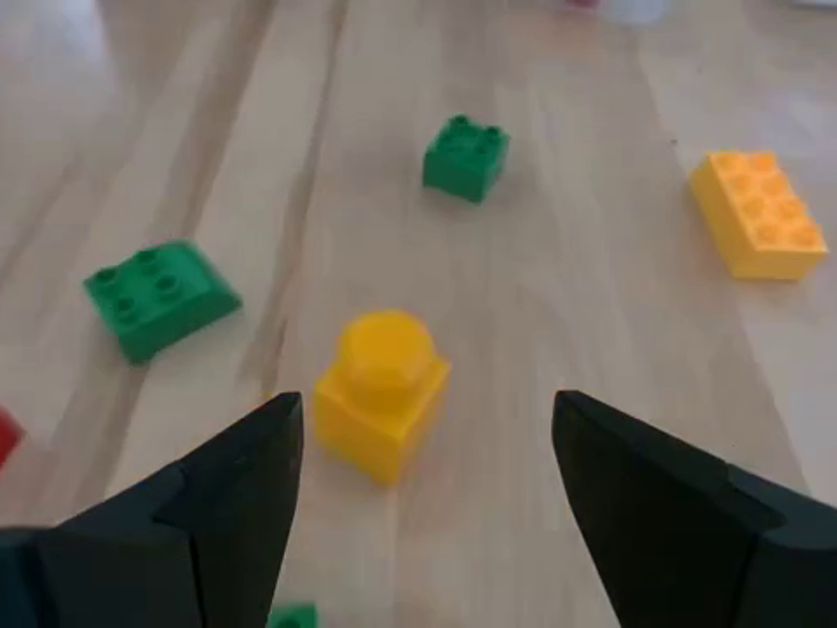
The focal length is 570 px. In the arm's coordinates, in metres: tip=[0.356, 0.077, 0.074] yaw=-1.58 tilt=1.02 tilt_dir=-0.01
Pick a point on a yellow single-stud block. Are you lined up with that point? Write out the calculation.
Yellow single-stud block: at (382, 382)
Spot straight below the gripper: (409, 531)
Error right in the image ~ -0.008 m
Error up in the image ~ 0.018 m
Image right, in the arm's axes = (cos(yaw), sin(yaw)) = (cos(-1.58), sin(-1.58)) = (-0.009, -1.000)
Image up, in the arm's axes = (-sin(yaw), cos(yaw)) = (1.000, -0.009)
Move = error right * image right + error up * image up = -0.008 * (-0.009, -1.000) + 0.018 * (1.000, -0.009) = (0.018, 0.008) m
Goal = tip + move = (0.356, 0.077) + (0.018, 0.008) = (0.374, 0.085) m
Length of the move = sqrt(0.018**2 + 0.008**2) = 0.01970 m
Lined up (within 0.02 m)? 0.01970 < 0.02, so yes
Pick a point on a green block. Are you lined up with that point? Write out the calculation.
Green block: at (163, 293)
Spot straight below the gripper: (409, 531)
Error right in the image ~ -0.081 m
Error up in the image ~ 0.069 m
Image right, in the arm's axes = (cos(yaw), sin(yaw)) = (cos(-1.58), sin(-1.58)) = (-0.009, -1.000)
Image up, in the arm's axes = (-sin(yaw), cos(yaw)) = (1.000, -0.009)
Move = error right * image right + error up * image up = -0.081 * (-0.009, -1.000) + 0.069 * (1.000, -0.009) = (0.070, 0.080) m
Goal = tip + move = (0.356, 0.077) + (0.070, 0.080) = (0.426, 0.157) m
Length of the move = sqrt(0.070**2 + 0.080**2) = 0.106 m
Lined up (within 0.02 m)? 0.106 >= 0.02, so no
